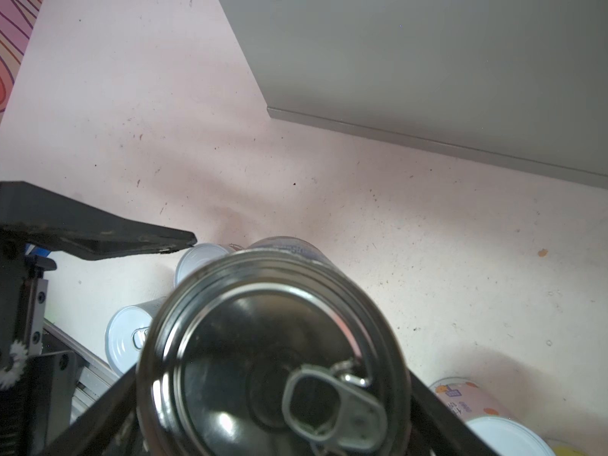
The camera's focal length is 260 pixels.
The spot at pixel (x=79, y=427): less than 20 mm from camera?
Nope.

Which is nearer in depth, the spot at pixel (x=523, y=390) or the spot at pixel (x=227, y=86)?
The spot at pixel (x=523, y=390).

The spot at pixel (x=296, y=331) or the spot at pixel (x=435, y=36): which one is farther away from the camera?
The spot at pixel (x=435, y=36).

